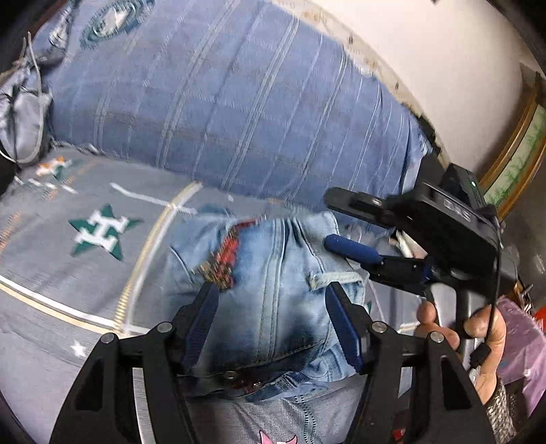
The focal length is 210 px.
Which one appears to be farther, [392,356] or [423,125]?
[423,125]

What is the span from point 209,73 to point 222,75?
1.05 inches

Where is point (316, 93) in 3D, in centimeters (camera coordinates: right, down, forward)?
(9.8, -30.1, 39.0)

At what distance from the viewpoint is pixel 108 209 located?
0.23 m

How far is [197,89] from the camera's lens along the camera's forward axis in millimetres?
308

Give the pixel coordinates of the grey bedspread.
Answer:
(68, 273)

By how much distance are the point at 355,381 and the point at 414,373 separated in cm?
25.0

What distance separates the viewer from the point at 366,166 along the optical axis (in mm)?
527

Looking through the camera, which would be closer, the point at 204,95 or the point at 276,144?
the point at 204,95

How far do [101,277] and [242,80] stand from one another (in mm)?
398

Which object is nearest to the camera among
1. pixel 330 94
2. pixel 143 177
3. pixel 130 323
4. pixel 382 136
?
pixel 130 323

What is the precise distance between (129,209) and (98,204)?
0.173 feet

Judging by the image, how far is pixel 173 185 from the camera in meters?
0.34

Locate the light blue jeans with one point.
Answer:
(273, 300)

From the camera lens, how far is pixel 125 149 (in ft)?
1.03

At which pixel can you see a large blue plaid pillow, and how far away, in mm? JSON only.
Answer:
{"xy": [238, 102], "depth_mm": 348}

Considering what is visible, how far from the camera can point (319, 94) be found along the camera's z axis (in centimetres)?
39.3

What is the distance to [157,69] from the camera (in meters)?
0.26

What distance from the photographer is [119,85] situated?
24.0 centimetres

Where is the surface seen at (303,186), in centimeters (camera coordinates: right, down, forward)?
(7.3, -10.2, 49.0)
